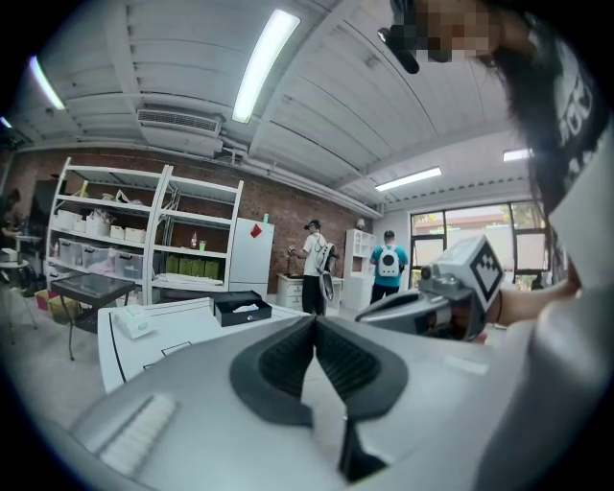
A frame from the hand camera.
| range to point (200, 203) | 197.5 centimetres |
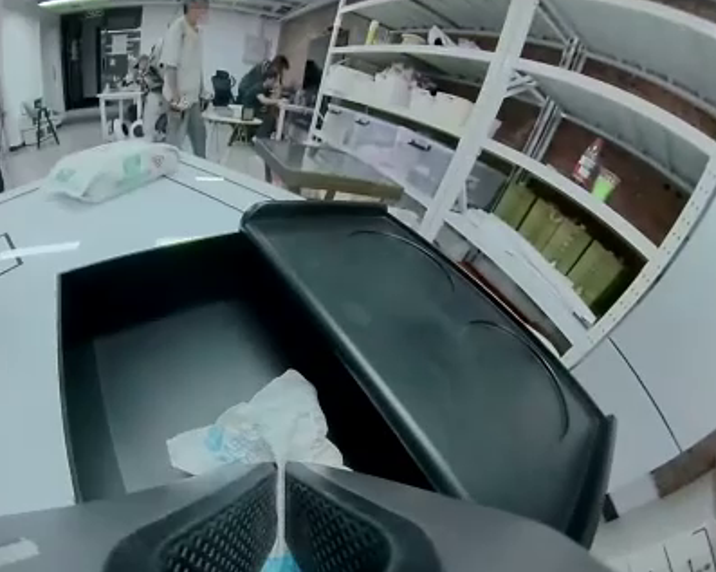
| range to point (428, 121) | 160.0 centimetres |
